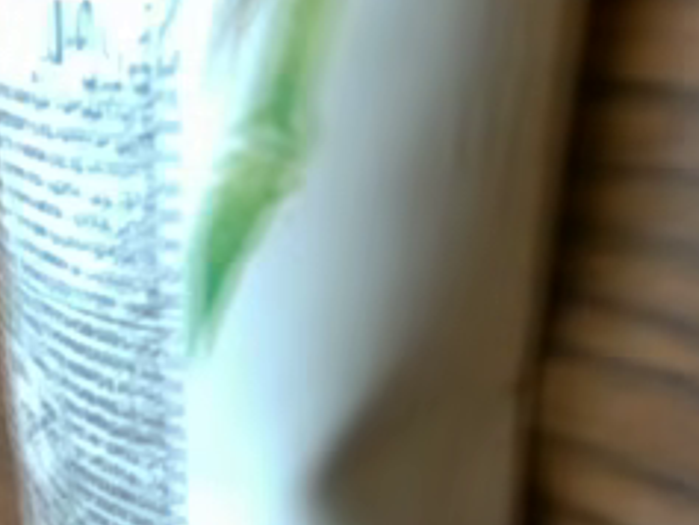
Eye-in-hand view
how far away is the point at column 417, row 216 from the camera in this shot
(in cm)
8.0 cm
Say the depth of the point at column 638, row 207. (in cm)
9.2 cm
Guess how far the point at column 676, row 311 is from the lens. (in cm)
9.2 cm
How far away does the point at column 665, row 113 sit from the point where this was shot? (in cm)
9.0 cm
What's the distance from my viewpoint to the point at column 435, row 432? (in cm)
8.8 cm
